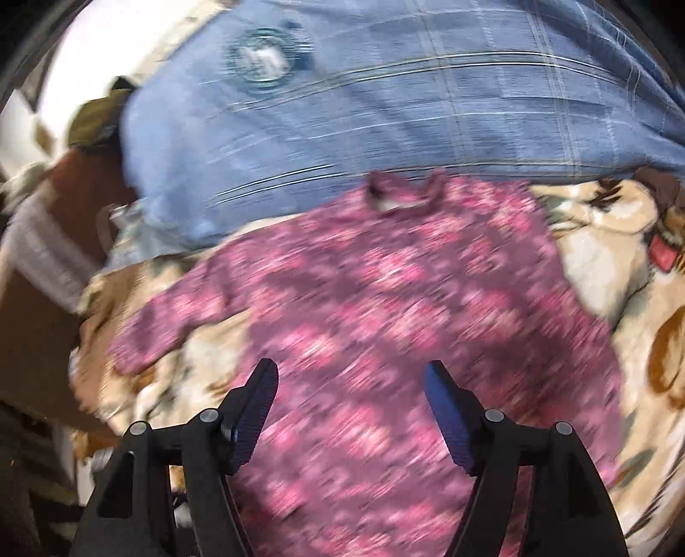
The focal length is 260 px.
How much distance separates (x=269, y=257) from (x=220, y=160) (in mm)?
225

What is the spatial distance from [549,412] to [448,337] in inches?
4.96

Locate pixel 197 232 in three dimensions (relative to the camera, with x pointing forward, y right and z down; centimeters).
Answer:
(52.0, -34.3, -13.8)

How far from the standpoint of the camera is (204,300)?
1.284 feet

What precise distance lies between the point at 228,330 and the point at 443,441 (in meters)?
0.33

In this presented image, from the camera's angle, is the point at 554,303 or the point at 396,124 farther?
the point at 396,124

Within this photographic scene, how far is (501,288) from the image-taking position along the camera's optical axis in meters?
0.24

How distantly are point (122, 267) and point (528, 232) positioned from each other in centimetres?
83.8

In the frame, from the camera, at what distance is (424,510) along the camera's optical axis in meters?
0.17

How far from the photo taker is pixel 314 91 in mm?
286

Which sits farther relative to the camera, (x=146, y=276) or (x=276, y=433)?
(x=146, y=276)

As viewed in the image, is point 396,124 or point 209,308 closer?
point 396,124

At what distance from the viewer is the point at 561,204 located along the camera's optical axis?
0.801ft

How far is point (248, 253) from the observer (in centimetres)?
40.0

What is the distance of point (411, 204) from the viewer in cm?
32.4

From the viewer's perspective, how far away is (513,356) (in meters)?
0.20

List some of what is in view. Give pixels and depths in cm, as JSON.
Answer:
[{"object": "blue checked pillow", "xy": [385, 120], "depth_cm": 29.0}]

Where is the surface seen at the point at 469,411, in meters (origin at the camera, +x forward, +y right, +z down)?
(0.077, 0.042, 0.041)
